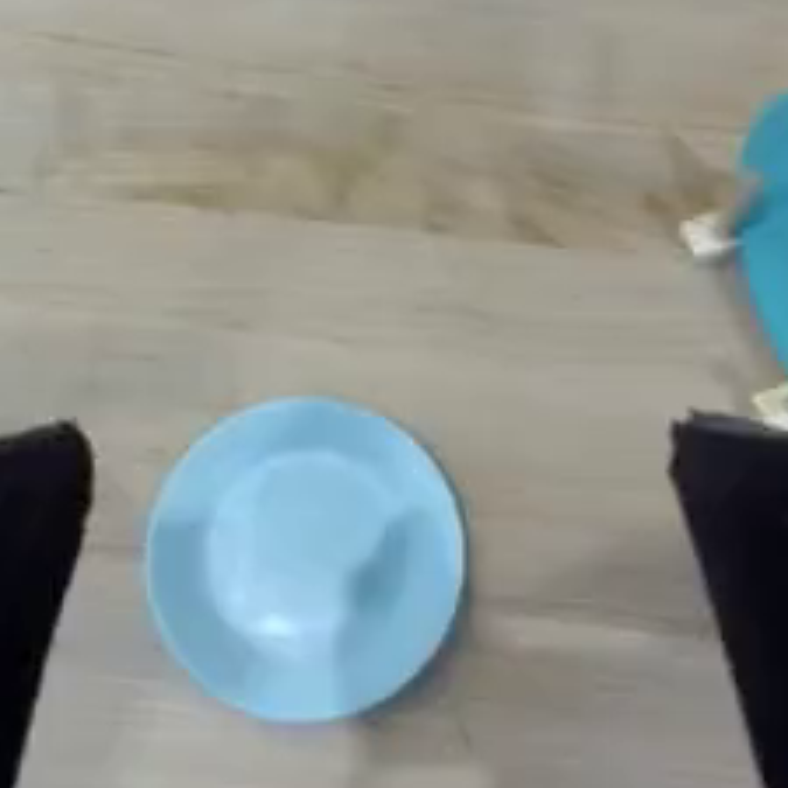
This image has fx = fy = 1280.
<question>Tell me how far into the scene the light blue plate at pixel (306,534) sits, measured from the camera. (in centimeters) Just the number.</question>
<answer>45.9</answer>
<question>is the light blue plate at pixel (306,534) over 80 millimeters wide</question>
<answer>yes</answer>
